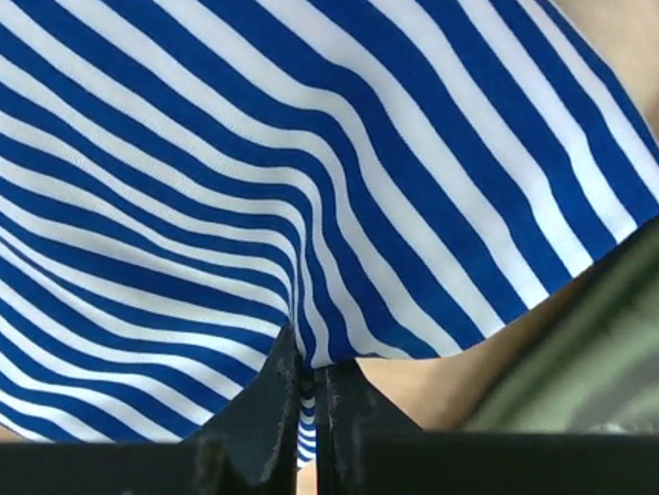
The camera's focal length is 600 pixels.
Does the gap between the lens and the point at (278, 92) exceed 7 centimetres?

Yes.

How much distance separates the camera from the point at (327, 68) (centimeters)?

Approx. 13.0 centimetres.

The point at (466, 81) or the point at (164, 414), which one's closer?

The point at (466, 81).

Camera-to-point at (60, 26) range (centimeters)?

Approx. 13.3 centimetres.

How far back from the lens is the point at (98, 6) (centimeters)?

Approx. 13.0 centimetres.

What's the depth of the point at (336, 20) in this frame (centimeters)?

Approx. 12.5 centimetres.

